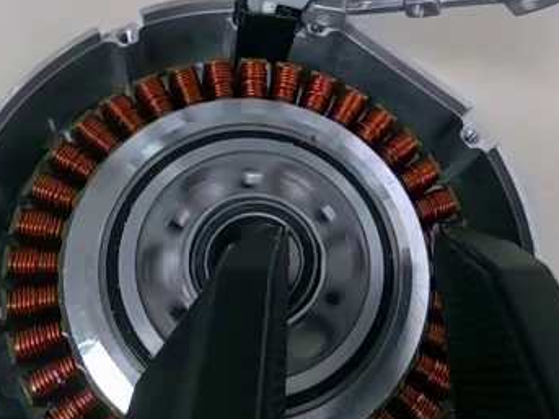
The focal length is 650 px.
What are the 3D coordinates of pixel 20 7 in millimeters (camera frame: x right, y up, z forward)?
(-57, 44, 139)

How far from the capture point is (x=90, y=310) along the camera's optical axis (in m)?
0.100

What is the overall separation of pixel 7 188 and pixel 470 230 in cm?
7.2

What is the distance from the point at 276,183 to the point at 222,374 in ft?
0.172

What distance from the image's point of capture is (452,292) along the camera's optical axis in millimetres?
86

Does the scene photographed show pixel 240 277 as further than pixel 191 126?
No

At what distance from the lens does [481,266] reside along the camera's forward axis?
78 millimetres

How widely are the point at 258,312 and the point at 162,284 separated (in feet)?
0.118

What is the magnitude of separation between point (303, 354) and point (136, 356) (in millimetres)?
26

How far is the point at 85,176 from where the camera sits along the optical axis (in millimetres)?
108

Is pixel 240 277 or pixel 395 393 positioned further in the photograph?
pixel 395 393

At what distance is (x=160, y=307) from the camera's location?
0.102 m

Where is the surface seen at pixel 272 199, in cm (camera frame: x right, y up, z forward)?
(-0.1, 0.2, 11.0)

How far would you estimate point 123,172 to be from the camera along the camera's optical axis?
0.107 m

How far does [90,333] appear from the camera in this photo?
9.9 cm

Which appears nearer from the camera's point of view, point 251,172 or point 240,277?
point 240,277

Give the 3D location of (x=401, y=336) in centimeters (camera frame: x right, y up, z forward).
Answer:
(2.0, -2.1, 10.7)

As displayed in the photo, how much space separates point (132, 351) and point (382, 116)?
61 millimetres

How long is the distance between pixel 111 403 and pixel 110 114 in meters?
0.048

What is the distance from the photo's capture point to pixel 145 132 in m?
0.110

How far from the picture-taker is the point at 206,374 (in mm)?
63
